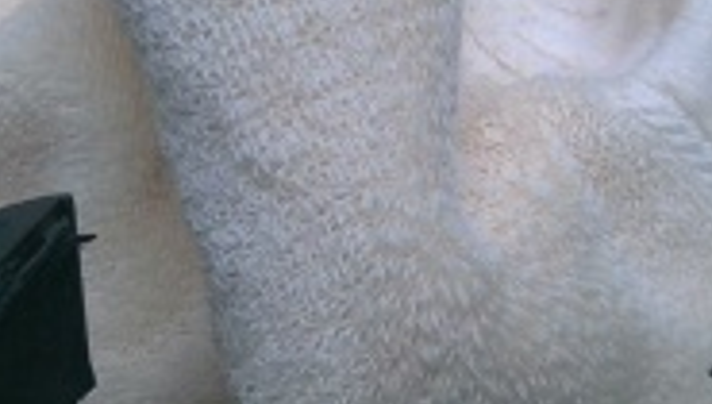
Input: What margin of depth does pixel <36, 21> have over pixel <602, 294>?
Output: 2.3 cm
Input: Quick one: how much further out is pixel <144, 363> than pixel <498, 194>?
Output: 2.1 cm
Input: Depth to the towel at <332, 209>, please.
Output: 9.8 cm
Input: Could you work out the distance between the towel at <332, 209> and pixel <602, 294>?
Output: 4.0 cm
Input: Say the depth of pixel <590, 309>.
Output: 11.0 cm
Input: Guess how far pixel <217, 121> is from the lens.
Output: 10.0 cm
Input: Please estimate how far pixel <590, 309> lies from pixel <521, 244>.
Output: 1.3 cm
